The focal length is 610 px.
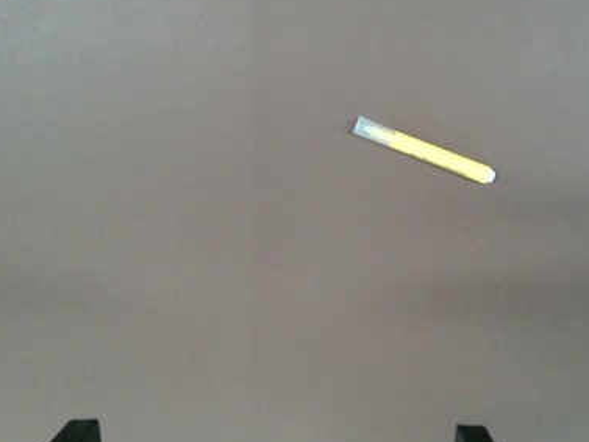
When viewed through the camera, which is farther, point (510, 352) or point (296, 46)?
point (510, 352)

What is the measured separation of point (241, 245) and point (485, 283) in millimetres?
235

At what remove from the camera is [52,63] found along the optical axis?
537 millimetres

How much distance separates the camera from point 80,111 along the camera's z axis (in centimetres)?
54.7

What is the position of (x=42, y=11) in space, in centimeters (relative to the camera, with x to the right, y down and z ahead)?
(-21.6, -18.0, 52.6)

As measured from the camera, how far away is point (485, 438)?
134 mm

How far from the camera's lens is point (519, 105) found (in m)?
0.527

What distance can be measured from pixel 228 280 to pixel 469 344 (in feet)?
0.799

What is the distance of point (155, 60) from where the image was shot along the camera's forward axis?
1.746ft

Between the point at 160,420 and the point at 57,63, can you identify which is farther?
the point at 160,420

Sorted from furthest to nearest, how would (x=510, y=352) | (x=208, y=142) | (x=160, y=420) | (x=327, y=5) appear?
(x=160, y=420) → (x=510, y=352) → (x=208, y=142) → (x=327, y=5)

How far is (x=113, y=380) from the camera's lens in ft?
2.022

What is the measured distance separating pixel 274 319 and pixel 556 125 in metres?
0.319

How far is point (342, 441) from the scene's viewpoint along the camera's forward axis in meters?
0.624

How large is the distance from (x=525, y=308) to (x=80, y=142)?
1.463 feet

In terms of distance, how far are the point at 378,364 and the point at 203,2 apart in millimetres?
376

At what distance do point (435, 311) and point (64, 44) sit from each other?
16.39 inches

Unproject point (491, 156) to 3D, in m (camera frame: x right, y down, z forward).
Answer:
(0.179, -0.058, 0.540)

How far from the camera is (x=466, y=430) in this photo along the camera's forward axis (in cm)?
14.8

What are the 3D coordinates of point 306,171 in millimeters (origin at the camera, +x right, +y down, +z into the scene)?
(12, -46, 552)

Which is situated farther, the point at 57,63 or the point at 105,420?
the point at 105,420

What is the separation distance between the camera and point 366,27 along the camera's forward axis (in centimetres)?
51.6

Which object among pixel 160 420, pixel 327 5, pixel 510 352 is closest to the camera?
pixel 327 5
